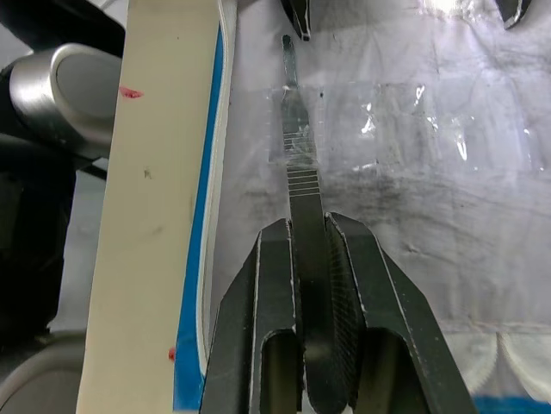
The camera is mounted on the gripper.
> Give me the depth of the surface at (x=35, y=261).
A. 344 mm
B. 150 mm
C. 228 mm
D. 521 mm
C
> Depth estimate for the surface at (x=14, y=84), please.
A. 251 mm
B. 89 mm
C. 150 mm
A
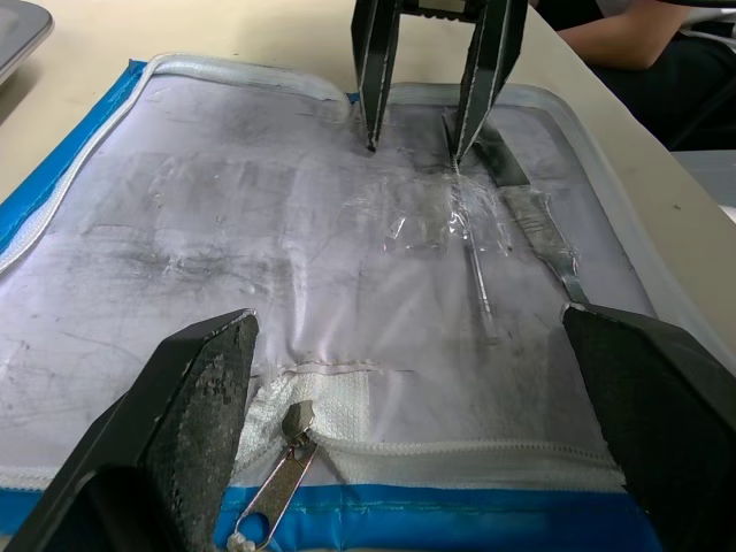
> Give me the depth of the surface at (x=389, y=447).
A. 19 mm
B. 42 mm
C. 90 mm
C
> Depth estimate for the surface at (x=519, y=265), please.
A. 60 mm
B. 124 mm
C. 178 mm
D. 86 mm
B
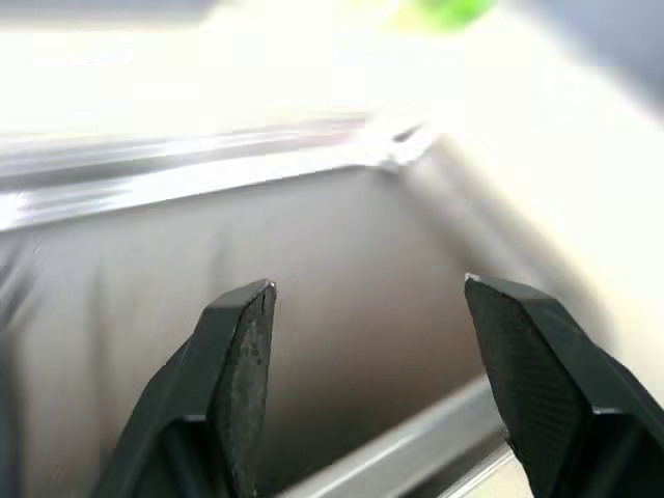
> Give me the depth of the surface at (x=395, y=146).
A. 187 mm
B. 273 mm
B
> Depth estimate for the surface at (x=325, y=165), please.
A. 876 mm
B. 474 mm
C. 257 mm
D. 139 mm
C
